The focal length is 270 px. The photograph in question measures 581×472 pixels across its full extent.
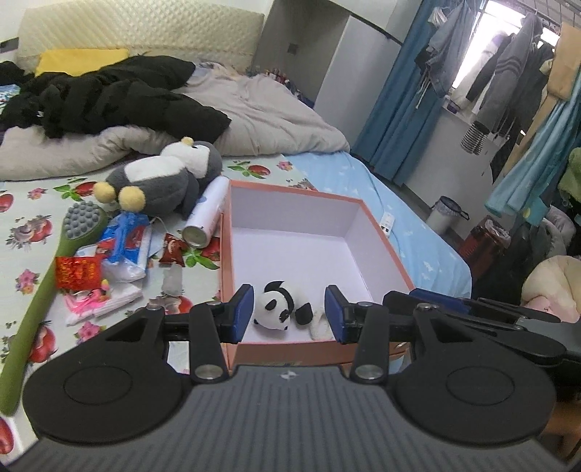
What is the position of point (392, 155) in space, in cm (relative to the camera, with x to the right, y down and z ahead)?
(94.9, -66.8, 232.9)

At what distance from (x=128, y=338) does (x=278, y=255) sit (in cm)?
49.2

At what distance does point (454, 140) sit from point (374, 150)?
2.699ft

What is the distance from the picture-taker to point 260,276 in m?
0.51

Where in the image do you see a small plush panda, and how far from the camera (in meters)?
(277,310), 0.393 meters

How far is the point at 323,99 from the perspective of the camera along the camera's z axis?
199.4cm

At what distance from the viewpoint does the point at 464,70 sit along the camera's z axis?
51.23 inches

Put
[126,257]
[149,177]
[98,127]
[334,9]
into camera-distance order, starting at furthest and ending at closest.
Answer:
[334,9] → [98,127] → [149,177] → [126,257]

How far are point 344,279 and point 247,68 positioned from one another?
192.7cm

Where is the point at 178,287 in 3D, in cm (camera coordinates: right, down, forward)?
(-19.1, 10.1, 43.2)

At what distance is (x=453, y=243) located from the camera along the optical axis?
199.2 centimetres

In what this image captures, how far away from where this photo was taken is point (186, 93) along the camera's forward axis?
2.972ft

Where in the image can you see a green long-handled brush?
(39,289)

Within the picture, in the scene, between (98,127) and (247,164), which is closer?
(98,127)

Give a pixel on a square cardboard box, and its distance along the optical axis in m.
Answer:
(385, 242), 0.523 m

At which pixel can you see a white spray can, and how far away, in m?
[207,213], 0.521 m

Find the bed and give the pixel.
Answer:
(32, 210)

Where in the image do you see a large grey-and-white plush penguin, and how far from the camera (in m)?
(159,182), 0.463 m

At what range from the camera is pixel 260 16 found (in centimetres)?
158.8

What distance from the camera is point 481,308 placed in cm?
17.1

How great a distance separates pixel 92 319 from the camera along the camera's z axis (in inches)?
12.86

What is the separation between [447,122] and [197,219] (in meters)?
2.34

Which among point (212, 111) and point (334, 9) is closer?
point (212, 111)
